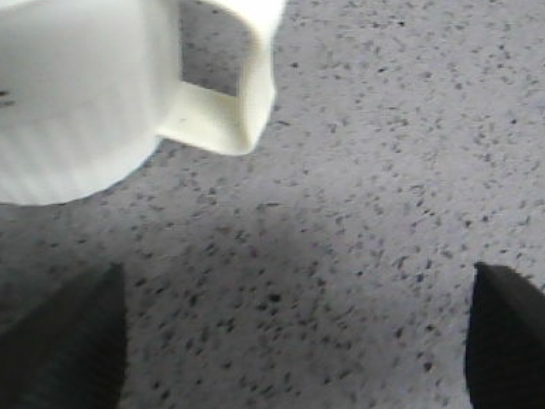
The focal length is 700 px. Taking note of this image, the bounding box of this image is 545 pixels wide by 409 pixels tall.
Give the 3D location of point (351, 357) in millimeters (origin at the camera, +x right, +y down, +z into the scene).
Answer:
(22, 42, 195)

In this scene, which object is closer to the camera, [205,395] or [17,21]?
[17,21]

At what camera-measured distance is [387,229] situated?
209 millimetres

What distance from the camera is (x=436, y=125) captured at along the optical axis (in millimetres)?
222

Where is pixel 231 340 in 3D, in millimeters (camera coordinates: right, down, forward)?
(-11, 37, 195)

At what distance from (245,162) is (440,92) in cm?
6.9

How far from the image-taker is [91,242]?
0.202m

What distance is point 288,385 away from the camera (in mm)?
192

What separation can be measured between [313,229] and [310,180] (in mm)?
16

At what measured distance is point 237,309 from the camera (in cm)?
19.8

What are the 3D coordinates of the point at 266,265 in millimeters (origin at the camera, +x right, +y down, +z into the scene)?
(-2, 17, 203)

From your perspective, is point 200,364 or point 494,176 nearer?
point 200,364

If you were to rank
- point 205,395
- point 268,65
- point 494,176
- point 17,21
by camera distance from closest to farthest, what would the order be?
point 17,21
point 268,65
point 205,395
point 494,176

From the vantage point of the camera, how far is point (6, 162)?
172mm

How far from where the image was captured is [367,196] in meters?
0.212

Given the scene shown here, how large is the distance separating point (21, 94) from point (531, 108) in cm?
16.0

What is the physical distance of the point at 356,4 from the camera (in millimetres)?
236

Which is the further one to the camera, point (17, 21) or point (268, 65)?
point (268, 65)

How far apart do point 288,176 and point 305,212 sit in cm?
1.3

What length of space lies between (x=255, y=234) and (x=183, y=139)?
0.116ft

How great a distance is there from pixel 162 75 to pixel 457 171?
0.097 m

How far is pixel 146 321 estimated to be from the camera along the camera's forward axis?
195 millimetres

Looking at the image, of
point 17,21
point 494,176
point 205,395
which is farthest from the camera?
point 494,176
